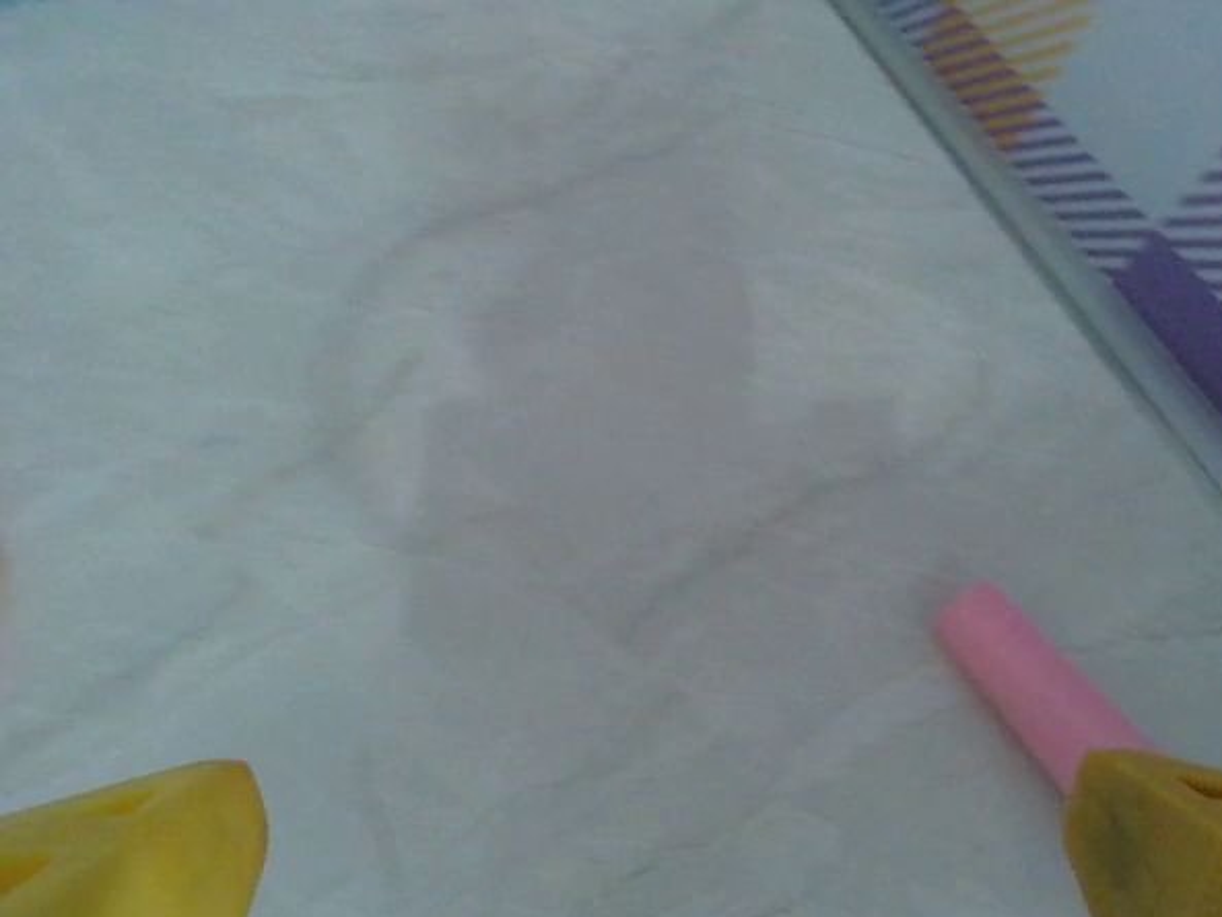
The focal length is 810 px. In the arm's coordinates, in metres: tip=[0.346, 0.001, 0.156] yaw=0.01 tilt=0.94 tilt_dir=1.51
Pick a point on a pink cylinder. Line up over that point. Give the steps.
Pink cylinder: pixel (1025, 681)
Where the gripper would land: (612, 870)
Gap right in the image ≈ 0.115 m
Gap up in the image ≈ 0.047 m
Image right, in the arm's axes = (cos(yaw), sin(yaw)) = (cos(0.01), sin(0.01)) = (1.000, 0.010)
Image up, in the arm's axes = (-sin(yaw), cos(yaw)) = (-0.010, 1.000)
Move = gap right × image right + gap up × image up = 0.115 × (1.000, 0.010) + 0.047 × (-0.010, 1.000) = (0.115, 0.048) m
New position = tip + move = (0.346, 0.001) + (0.115, 0.048) = (0.461, 0.049) m
Distance to move = √(0.115² + 0.048²) = 0.125 m
Lined up before the move (within 0.02 m)? 0.125 ≥ 0.02, so no
